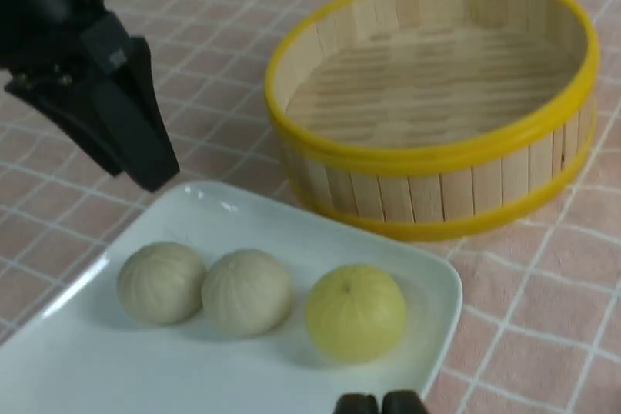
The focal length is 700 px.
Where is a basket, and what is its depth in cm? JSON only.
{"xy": [430, 80], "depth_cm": 53.1}
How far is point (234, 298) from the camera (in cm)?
38.2
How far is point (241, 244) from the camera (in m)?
0.46
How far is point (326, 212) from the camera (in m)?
0.47
